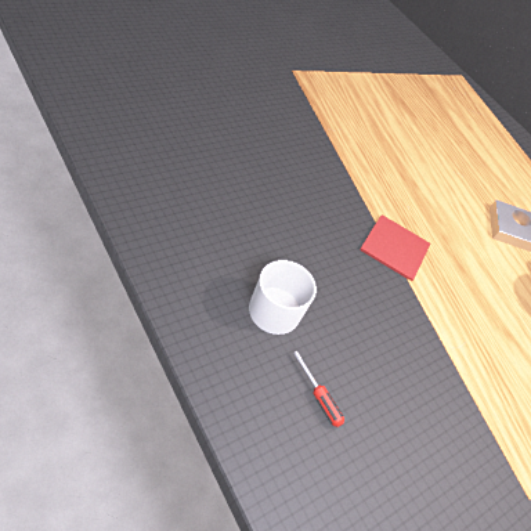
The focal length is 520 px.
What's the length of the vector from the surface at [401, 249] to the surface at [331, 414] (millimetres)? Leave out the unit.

244

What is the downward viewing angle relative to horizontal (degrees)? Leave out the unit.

51

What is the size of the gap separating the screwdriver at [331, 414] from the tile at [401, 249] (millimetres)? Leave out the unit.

171

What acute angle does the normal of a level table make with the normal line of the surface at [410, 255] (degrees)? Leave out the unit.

0

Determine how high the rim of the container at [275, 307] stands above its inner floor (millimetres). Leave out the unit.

46

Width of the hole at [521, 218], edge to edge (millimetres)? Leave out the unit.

29

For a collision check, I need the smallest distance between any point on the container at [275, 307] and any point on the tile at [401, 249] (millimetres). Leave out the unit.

118

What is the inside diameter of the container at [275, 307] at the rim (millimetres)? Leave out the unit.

52

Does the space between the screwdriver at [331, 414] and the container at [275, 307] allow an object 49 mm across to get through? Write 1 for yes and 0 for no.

0

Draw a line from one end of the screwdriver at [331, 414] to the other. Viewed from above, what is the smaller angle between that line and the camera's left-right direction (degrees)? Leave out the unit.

59

